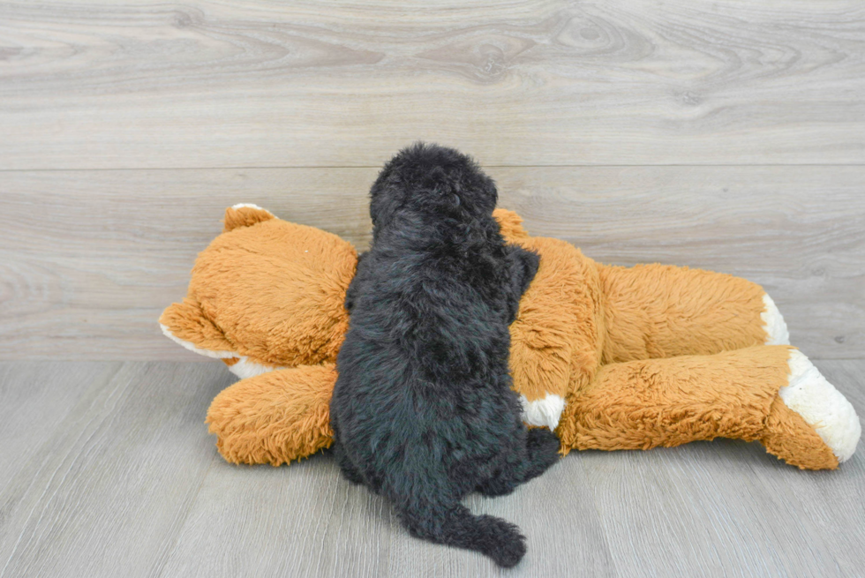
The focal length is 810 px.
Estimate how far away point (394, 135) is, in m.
0.788
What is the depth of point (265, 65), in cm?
76.7
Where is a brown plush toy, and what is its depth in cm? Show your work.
Location: (557, 348)
Opposite edges: (165, 316), (853, 411)
Span in the image = sqrt((853 - 165)**2 + (411 - 316)**2) = 695 px
Actual span ~ 61.2 cm
Depth = focal length * actual span / span in the image = 810 * 61.2 / 695 = 71.3 cm
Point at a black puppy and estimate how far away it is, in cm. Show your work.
Location: (436, 356)
Opposite edges: (422, 144), (447, 543)
Span in the image = sqrt((447 - 422)**2 + (543 - 144)**2) = 400 px
Actual span ~ 31.3 cm
Depth = focal length * actual span / span in the image = 810 * 31.3 / 400 = 63.4 cm
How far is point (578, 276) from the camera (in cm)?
71.6
